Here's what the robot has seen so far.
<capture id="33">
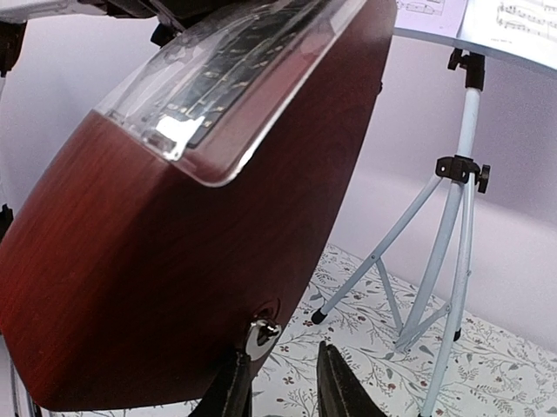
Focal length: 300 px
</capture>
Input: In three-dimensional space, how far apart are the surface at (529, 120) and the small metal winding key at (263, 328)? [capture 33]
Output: 65.0 centimetres
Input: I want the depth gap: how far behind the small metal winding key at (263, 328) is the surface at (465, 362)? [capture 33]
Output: 28.2 centimetres
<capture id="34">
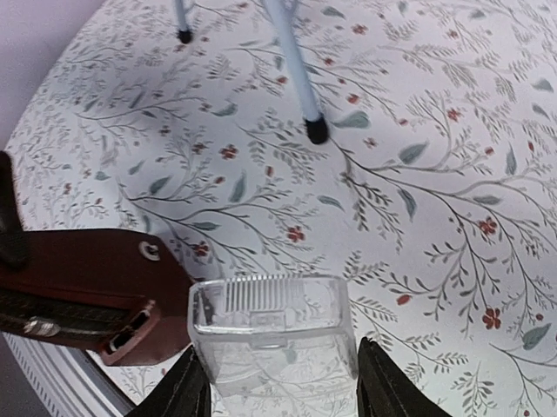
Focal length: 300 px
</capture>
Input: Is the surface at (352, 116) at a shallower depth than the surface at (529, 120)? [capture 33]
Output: yep
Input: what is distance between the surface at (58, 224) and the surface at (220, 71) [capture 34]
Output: 29.8 centimetres
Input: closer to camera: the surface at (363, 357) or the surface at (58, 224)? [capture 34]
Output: the surface at (363, 357)
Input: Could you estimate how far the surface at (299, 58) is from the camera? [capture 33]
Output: 8.1 centimetres
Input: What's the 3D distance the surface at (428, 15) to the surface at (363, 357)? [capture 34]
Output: 36.0 centimetres
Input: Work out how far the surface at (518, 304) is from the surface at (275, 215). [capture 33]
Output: 66.0 centimetres
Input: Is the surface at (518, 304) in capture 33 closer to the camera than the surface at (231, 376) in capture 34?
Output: nope
